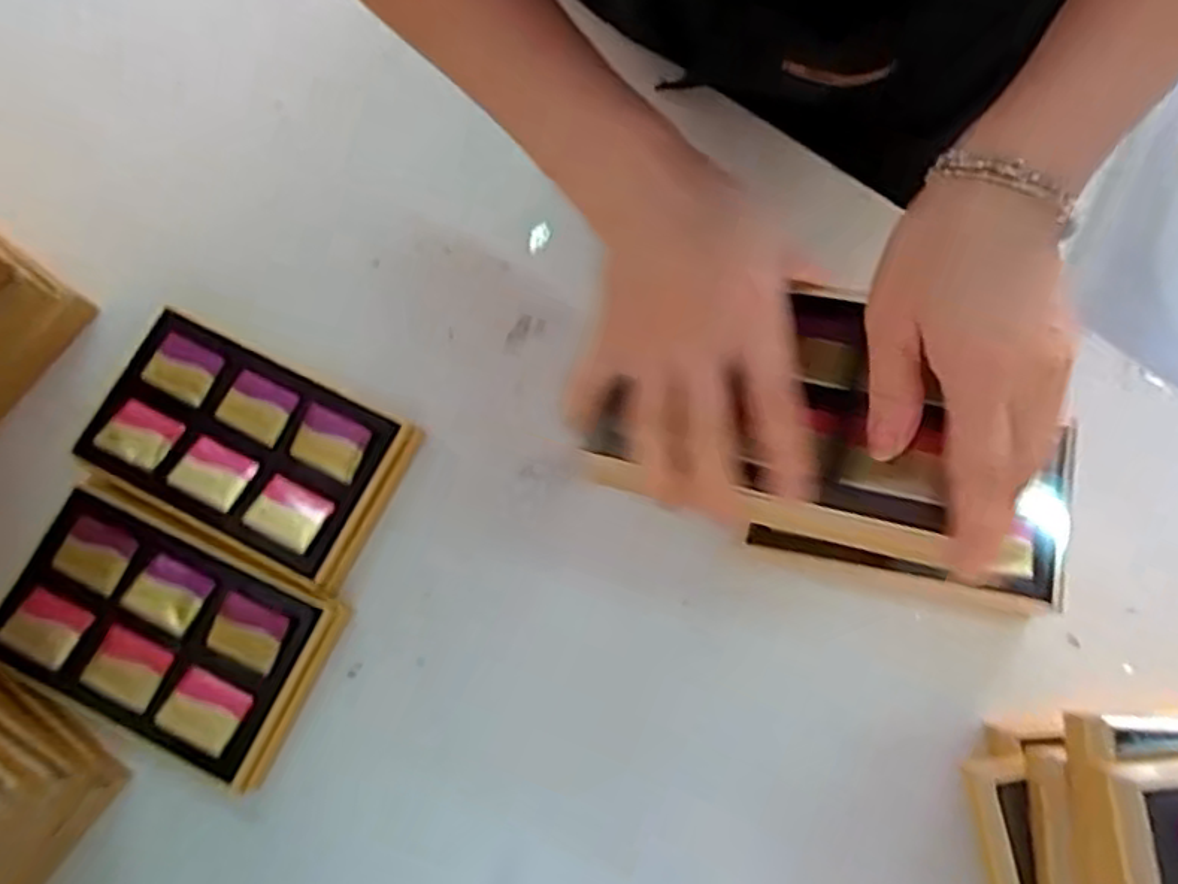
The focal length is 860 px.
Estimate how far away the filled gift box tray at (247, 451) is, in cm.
47.6
